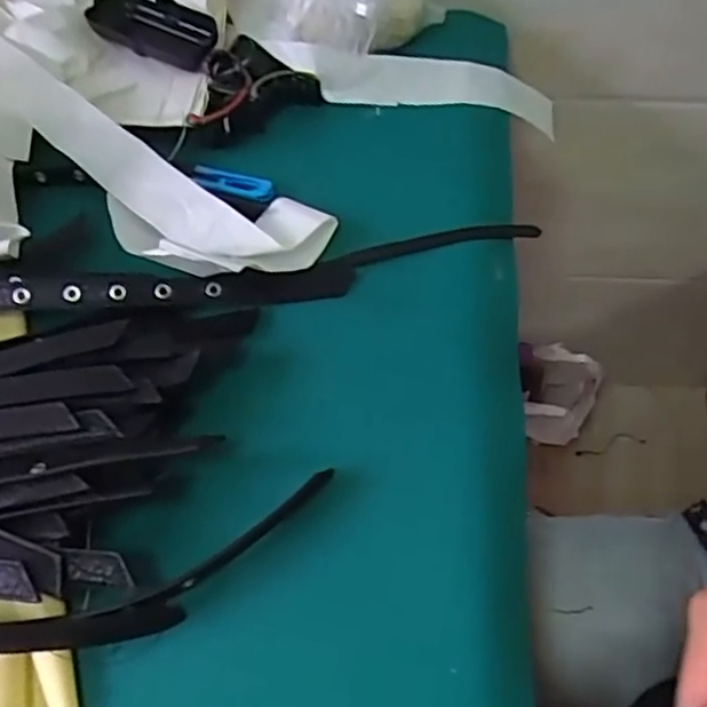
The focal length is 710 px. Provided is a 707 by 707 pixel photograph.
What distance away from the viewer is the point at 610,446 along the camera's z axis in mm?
1224

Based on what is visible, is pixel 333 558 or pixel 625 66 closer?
pixel 333 558

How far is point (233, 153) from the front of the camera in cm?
57.0

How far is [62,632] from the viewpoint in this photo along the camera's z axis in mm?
362

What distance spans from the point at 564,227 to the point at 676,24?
12.66 inches

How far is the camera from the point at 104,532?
16.05 inches

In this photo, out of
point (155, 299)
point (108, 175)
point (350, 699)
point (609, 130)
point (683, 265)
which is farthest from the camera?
point (683, 265)

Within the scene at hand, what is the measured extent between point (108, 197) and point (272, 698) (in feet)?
1.194

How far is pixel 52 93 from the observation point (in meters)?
0.563

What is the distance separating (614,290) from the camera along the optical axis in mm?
1037

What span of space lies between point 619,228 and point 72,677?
82.9 cm

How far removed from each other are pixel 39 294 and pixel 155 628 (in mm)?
227

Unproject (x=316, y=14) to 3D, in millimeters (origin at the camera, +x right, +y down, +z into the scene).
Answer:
(-30, -277, 583)

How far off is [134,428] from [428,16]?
446 mm

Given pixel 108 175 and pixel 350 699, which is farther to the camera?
pixel 108 175

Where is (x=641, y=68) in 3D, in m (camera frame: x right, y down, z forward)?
(0.294, -0.292, 0.718)

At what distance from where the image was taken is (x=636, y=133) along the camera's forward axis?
798 mm

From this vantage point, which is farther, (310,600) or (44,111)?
(44,111)

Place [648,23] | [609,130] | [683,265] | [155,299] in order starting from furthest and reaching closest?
[683,265] → [609,130] → [648,23] → [155,299]

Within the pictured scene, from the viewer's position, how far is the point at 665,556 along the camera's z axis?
19.81 inches

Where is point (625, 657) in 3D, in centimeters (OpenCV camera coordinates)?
(17.9, 20.0, 46.5)

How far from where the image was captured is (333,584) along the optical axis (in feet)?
1.307

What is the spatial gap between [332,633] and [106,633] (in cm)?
11.6
